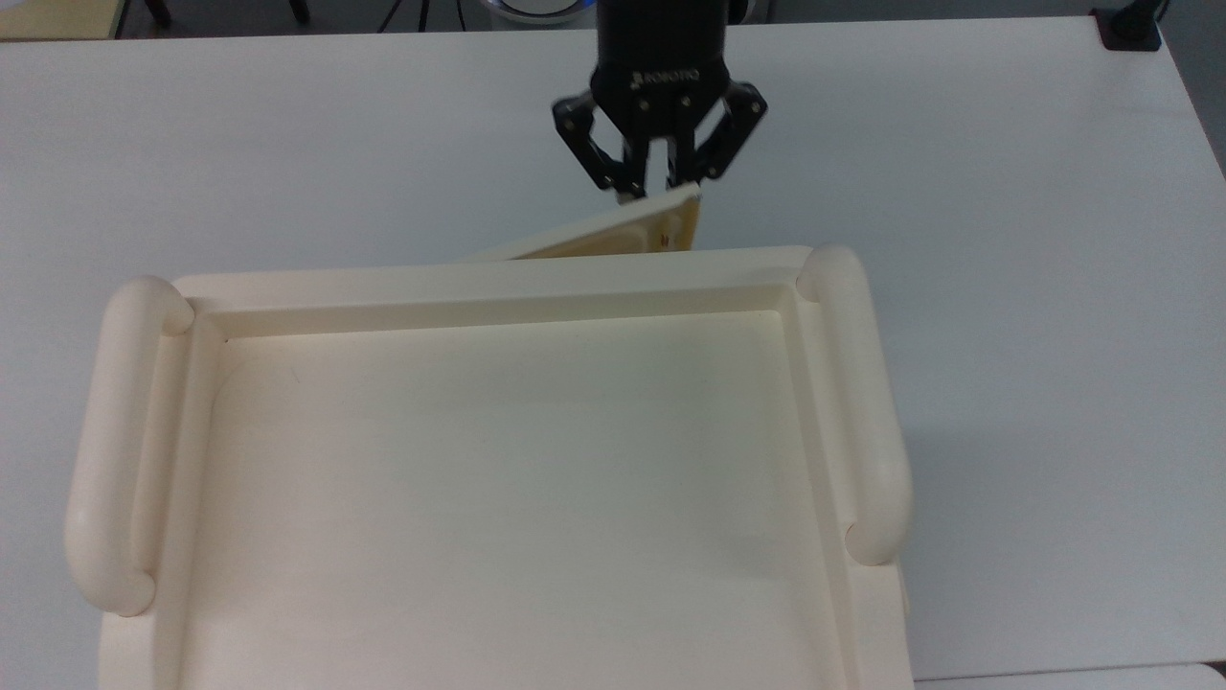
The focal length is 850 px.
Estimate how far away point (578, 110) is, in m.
0.516
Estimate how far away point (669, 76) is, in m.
0.505
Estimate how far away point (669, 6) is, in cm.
45.3
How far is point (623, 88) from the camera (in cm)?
50.4
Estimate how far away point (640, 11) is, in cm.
45.6
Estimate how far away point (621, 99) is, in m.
0.508
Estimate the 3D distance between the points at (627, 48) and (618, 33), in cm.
1.0
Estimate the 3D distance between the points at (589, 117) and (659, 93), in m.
0.045
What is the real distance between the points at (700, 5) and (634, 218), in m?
0.150
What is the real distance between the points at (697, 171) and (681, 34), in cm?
10.6
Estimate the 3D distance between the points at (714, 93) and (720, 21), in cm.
4.8
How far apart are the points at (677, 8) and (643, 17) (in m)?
0.019
